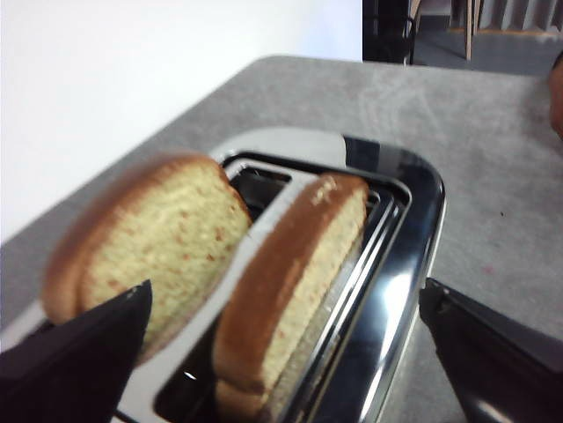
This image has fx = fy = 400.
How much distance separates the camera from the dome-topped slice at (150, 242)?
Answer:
Close to 18.2cm.
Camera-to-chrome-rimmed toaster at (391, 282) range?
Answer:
Estimated at 17.7cm.
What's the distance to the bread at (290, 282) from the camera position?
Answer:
13.5cm from the camera.
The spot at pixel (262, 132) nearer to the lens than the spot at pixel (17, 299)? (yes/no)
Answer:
yes
